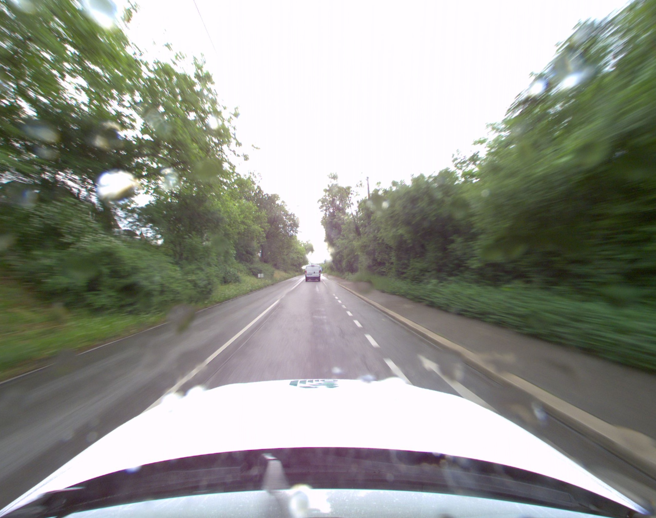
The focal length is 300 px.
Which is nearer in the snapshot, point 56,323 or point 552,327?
point 552,327

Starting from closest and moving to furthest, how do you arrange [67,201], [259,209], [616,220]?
[616,220] < [67,201] < [259,209]

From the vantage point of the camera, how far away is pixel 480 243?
951 centimetres

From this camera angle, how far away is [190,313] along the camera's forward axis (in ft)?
39.2

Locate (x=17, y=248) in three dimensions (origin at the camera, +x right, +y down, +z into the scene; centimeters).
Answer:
(-962, -33, 858)

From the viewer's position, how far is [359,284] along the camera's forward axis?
25.2 meters

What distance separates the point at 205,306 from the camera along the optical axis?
45.8ft

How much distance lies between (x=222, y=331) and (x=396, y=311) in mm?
5443

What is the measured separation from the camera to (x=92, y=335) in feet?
23.0

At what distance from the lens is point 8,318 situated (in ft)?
21.5

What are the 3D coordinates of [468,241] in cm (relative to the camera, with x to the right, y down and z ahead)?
(455, -54, 1001)

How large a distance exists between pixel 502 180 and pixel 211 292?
45.0 feet

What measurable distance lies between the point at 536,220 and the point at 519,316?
2.40 meters

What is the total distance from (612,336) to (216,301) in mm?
15352

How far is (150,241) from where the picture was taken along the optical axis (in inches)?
553

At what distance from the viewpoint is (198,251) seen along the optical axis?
15.7 meters

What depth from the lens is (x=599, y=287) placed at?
218 inches

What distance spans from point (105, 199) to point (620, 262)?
1629cm

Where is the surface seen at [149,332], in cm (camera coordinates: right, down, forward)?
(-539, 219, 852)

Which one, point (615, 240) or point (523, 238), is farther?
point (523, 238)

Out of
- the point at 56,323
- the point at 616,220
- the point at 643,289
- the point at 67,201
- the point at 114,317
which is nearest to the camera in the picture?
the point at 643,289

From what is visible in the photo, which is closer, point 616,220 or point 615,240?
point 616,220

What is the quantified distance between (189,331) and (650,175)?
9860 mm
